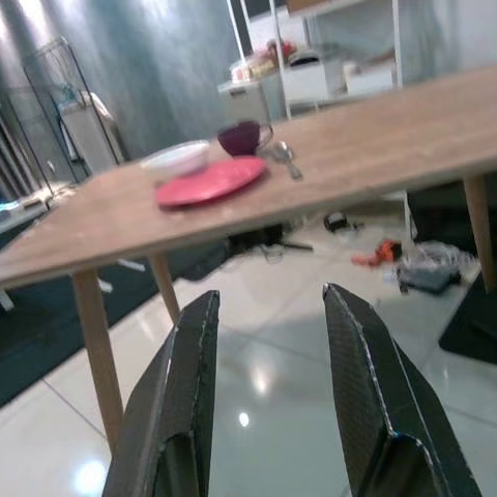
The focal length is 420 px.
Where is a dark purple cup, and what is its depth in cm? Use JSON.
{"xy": [239, 140], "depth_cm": 84.9}
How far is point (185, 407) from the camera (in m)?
0.07
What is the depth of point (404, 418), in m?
0.07
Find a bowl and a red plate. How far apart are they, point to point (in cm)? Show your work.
Bowl: pixel (182, 159), depth: about 84.3 cm
Red plate: pixel (224, 176), depth: about 80.0 cm
Gap in the image plane: about 9.3 cm
Depth gap = 84.3 - 80.0 = 4.3 cm
Total distance = sqrt(gap in the image plane^2 + depth gap^2) = sqrt(9.3^2 + 4.3^2) = 10.2 cm
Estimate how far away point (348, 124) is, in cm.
92.9
